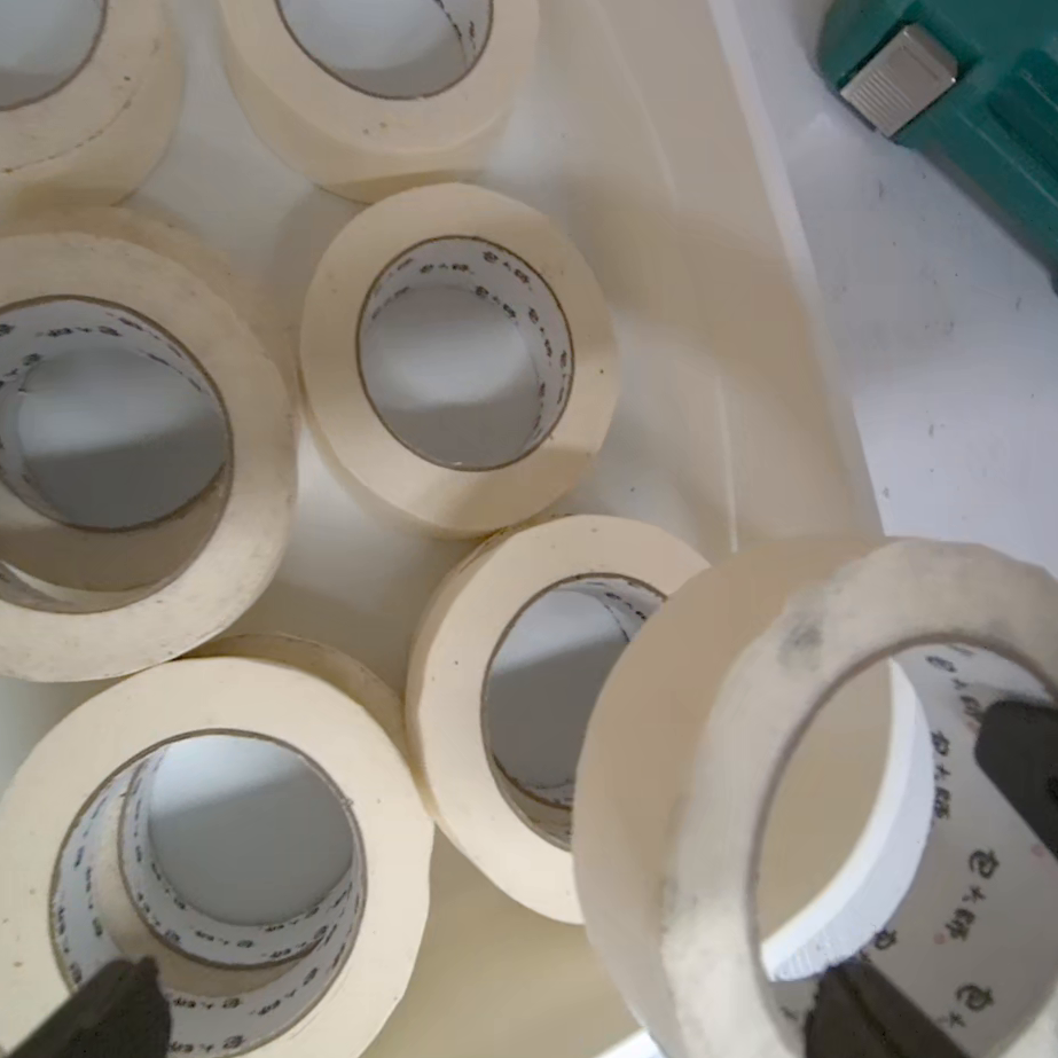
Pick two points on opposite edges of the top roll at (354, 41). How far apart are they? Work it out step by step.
Physical span: about 11.1 cm
Opposite edges: (222, 41), (535, 41)
Apparent span = 535 - 222 = 313 px
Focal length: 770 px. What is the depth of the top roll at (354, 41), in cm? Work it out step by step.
Distance = focal length * physical span / apparent span = 770 * 11.1 / 313 = 27.3 cm
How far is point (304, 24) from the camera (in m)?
0.302
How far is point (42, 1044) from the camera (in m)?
0.076
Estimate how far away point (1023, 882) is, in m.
0.165
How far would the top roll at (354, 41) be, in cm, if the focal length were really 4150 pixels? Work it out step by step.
Distance = focal length * physical span / apparent span = 4150 * 11.1 / 313 = 147.2 cm
